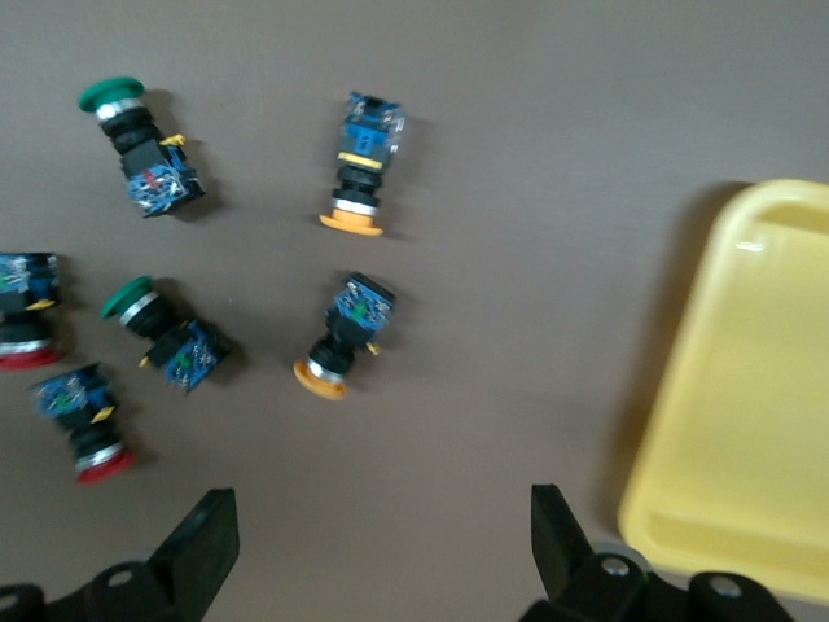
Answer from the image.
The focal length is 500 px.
To grasp the yellow tray at pixel <751, 402>, the jaws have to slide right.
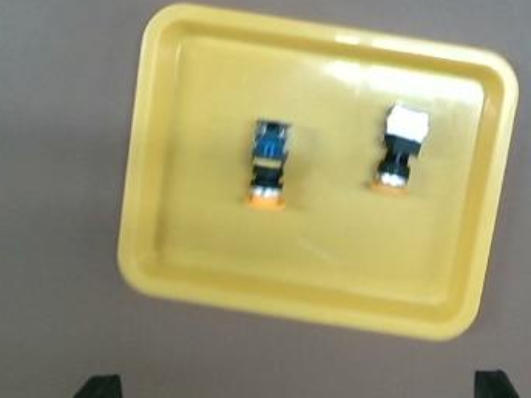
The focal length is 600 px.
To grasp the yellow tray at pixel <196, 256>, the jaws have to slide left.
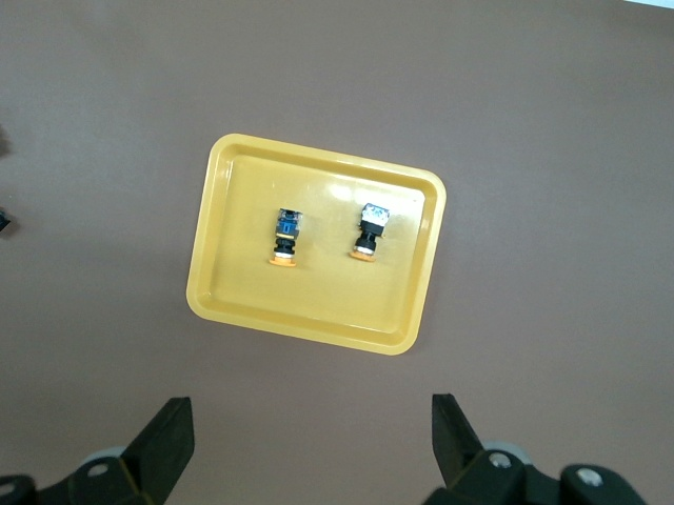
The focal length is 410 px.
To grasp the yellow tray at pixel <305, 311>, the jaws have to slide left.
